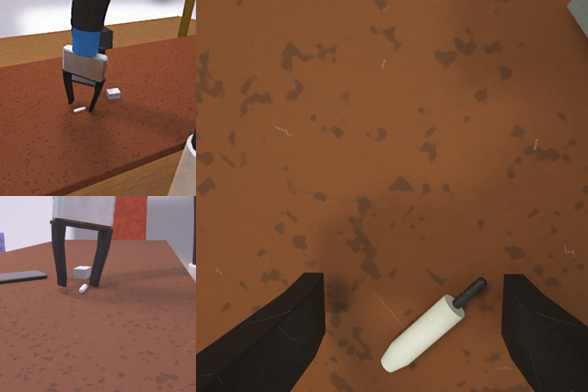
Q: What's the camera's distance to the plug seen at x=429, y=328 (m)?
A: ~0.148 m
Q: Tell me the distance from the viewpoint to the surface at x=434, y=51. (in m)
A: ~0.137 m
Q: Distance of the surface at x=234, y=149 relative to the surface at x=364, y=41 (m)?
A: ~0.060 m
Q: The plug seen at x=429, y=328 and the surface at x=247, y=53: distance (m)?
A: ~0.111 m
